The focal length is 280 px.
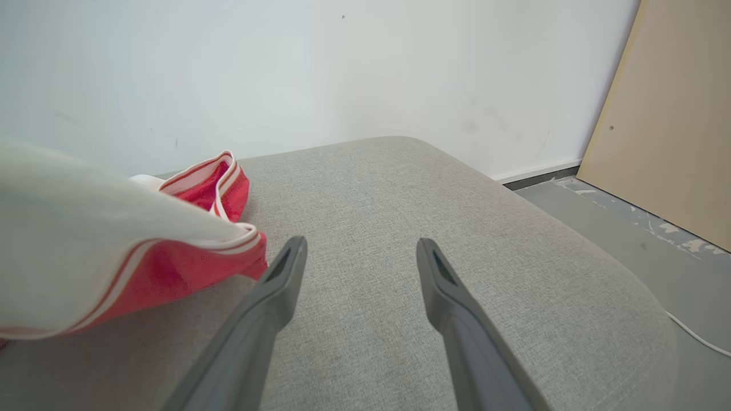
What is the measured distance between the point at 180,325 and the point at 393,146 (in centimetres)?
38.4

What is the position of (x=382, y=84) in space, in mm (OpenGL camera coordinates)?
(39, 329, -637)

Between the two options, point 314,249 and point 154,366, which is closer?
point 154,366

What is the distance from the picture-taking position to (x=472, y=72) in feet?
2.256

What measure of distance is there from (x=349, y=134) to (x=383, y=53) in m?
0.187

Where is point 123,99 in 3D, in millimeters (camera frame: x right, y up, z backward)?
(-450, 240, -502)

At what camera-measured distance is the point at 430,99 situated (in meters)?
0.691

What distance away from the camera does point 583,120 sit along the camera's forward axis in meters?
0.880

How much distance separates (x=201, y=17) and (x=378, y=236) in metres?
0.535

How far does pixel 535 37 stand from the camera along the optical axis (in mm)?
689

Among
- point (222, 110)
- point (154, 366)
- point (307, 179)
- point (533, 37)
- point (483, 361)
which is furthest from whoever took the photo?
point (533, 37)

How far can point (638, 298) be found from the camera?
0.214m

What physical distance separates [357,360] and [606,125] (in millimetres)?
1098

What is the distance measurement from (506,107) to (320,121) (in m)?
0.520

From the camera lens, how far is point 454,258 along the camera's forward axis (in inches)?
9.45

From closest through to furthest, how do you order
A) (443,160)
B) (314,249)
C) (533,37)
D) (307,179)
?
(314,249) → (307,179) → (443,160) → (533,37)

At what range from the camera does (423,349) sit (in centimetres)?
17.9

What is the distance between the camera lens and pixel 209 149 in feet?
1.944

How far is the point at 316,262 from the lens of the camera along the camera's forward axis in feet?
0.769

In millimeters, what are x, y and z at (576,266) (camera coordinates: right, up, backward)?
(181, -33, -236)

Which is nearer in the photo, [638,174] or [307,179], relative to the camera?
[307,179]

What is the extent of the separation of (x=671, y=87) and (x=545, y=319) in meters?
0.935

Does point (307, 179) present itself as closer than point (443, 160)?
Yes
